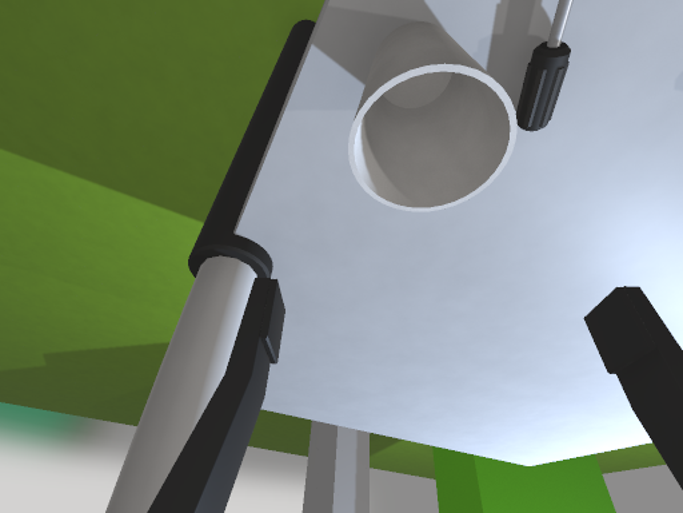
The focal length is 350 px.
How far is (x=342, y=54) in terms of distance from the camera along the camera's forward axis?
0.235 metres

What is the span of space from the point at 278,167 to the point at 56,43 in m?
1.018

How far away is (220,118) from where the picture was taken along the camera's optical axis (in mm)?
1036

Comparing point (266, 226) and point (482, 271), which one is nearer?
point (266, 226)

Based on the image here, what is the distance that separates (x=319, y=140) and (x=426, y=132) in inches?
3.47

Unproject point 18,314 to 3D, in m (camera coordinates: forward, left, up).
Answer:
(2.002, 1.827, -0.328)

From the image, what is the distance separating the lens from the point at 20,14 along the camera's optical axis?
2.826ft

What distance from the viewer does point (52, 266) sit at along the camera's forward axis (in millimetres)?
1637

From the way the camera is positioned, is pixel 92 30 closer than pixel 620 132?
No

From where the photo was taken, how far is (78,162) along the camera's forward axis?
1.184 m

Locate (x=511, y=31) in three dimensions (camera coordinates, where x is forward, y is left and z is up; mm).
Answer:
(220, -105, 139)

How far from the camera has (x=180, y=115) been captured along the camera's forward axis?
103.7 cm

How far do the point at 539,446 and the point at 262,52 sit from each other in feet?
3.987

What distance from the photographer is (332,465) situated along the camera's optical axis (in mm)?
1488

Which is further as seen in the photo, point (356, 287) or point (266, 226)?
point (356, 287)

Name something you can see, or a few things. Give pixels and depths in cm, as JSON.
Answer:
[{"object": "cup", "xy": [428, 123], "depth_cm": 24.1}, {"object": "screwdriver", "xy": [544, 75], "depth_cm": 21.8}]

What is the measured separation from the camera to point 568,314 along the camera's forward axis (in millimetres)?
447

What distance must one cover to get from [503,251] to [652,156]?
0.455 ft
